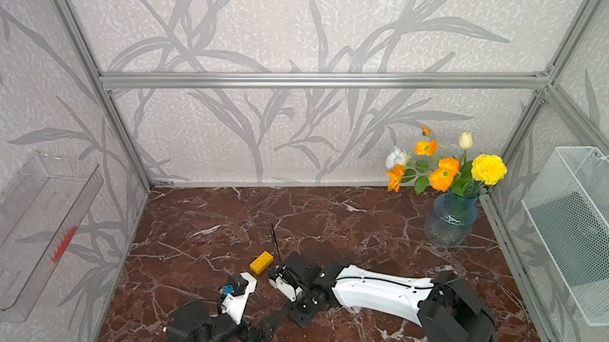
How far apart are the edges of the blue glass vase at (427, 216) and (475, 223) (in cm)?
12.7
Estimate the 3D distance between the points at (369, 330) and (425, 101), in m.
0.660
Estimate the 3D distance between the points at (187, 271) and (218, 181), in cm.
37.3
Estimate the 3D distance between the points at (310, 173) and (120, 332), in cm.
73.6
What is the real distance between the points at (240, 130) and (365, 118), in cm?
38.0
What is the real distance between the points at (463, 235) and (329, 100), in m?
0.559
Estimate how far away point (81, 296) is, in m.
0.925
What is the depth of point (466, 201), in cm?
97.6
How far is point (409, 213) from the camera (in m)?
1.163
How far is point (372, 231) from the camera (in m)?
1.114
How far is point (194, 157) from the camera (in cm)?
118.7
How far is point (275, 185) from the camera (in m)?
1.249
